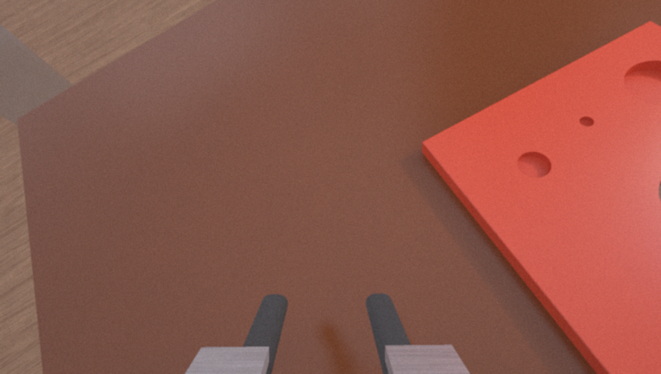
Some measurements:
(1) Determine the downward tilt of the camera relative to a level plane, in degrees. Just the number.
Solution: 59
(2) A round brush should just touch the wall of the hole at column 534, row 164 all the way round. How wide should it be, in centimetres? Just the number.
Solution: 2
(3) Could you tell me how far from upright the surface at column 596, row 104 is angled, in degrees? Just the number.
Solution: 90
